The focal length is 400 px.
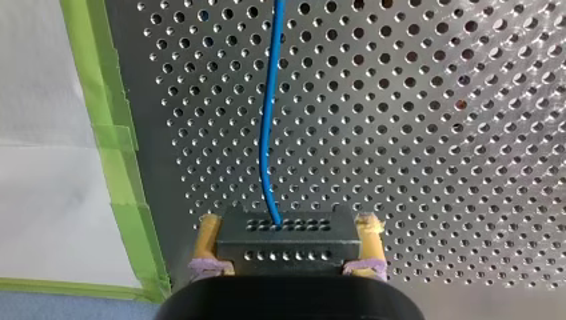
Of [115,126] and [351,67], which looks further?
[115,126]

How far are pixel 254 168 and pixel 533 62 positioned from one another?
242mm

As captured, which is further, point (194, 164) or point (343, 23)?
point (194, 164)

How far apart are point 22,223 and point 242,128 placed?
287 mm

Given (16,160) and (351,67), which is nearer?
(351,67)

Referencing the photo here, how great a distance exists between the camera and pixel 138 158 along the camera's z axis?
393 mm

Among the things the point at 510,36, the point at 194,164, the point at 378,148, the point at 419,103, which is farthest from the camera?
the point at 194,164

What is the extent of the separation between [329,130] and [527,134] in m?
0.16

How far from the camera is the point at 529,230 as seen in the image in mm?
369

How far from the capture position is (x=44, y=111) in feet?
1.22

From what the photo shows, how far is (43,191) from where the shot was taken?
0.42 m

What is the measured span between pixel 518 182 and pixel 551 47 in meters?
0.12

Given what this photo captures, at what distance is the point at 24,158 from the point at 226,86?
227 mm

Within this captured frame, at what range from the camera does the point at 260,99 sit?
34.2 cm

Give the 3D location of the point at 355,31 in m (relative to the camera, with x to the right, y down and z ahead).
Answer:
(0.054, -0.106, 0.305)

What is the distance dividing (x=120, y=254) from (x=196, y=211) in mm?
117

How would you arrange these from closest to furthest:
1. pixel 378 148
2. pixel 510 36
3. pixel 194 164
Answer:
pixel 510 36 < pixel 378 148 < pixel 194 164

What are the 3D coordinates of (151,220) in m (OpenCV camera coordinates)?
(-0.143, 0.053, 0.432)

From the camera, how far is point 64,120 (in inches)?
14.70

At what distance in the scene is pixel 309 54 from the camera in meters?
0.32

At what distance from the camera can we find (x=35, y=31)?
1.096ft

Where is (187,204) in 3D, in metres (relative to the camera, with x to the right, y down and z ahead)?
(-0.100, 0.034, 0.413)

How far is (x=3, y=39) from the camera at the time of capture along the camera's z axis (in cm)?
34.3
